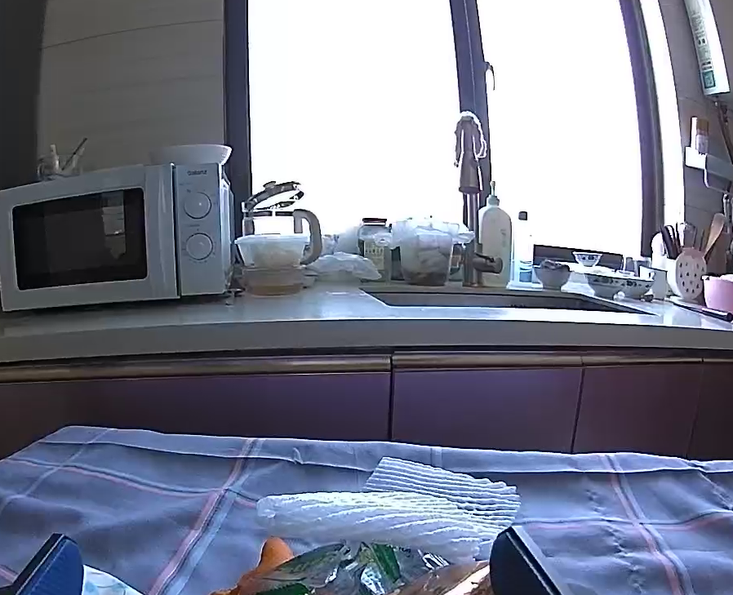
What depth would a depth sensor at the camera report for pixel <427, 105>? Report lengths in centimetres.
139 cm
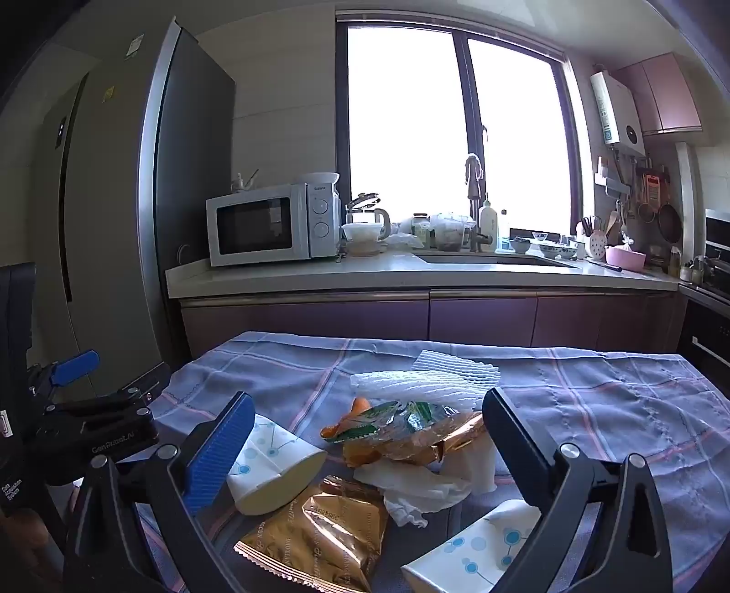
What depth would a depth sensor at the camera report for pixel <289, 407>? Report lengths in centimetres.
31 cm
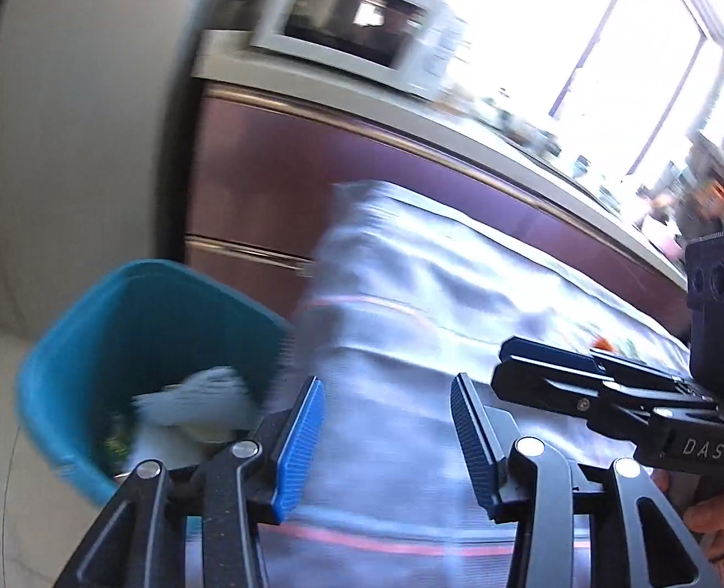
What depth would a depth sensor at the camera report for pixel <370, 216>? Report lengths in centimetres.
35 cm
